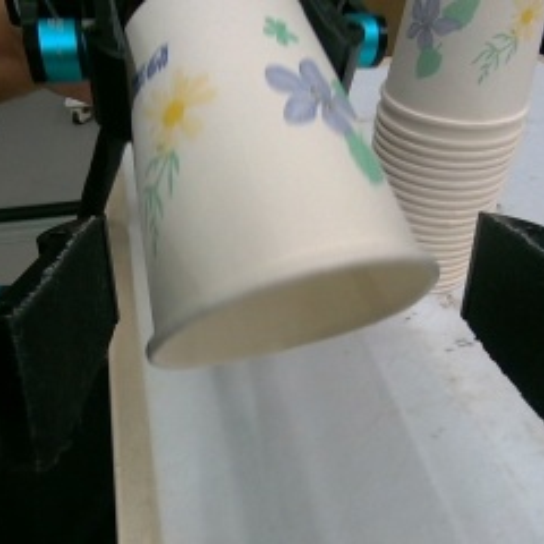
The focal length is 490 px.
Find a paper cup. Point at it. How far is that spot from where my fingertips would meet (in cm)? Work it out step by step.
Where the fingertips would meet: at (290, 300), depth ≈ 11.2 cm
Paper cup: at (465, 39), depth ≈ 20.3 cm
Ahead = object depth - fingertip depth = 20.3 - 11.2 = 9.1 cm
Right of the fingertips ≈ 8.0 cm
Down from the fingertips ≈ -10.3 cm
Distance = √(ahead² + right² + down²) = √(9.1² + 8.0² + (-10.3)²) = 15.9 cm
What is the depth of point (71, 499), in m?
0.203
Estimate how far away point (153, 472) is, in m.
0.205
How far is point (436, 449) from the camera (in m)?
0.209
